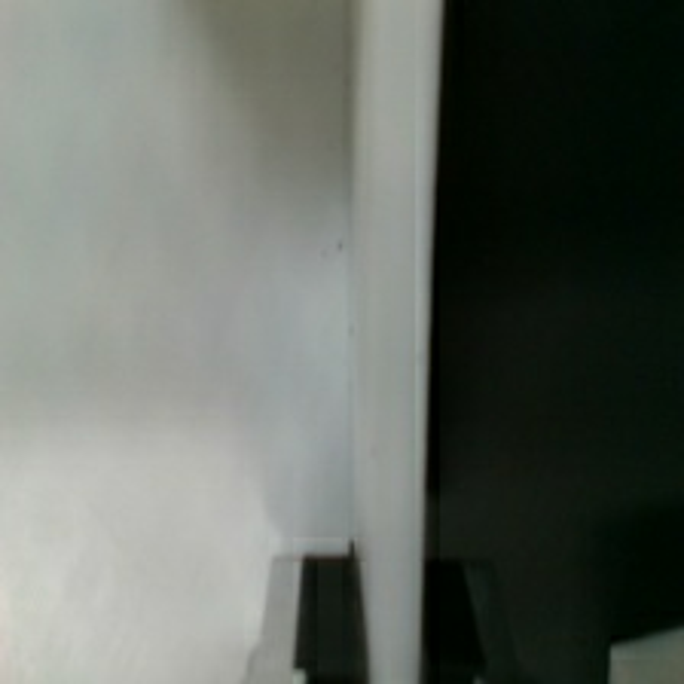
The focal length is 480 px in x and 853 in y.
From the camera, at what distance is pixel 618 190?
0.087 meters

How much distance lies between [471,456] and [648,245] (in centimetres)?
3.9

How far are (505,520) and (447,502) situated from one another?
12 mm

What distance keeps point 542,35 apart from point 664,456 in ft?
0.184

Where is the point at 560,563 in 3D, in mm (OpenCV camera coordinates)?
(45, 27, 101)

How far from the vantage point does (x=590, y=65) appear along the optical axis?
0.269 ft

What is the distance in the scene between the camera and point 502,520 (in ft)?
0.320

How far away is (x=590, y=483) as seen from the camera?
3.87 inches

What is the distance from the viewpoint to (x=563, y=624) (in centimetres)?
10.4

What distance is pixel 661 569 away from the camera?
0.341ft

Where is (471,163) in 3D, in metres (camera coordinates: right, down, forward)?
(0.022, -0.017, 0.084)

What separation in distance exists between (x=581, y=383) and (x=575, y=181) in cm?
2.3

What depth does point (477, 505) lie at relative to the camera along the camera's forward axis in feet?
0.318

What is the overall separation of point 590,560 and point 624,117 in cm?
5.1

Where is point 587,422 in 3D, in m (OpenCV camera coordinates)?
(0.048, 0.010, 0.096)

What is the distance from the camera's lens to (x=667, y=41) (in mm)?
82

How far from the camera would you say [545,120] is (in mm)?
83
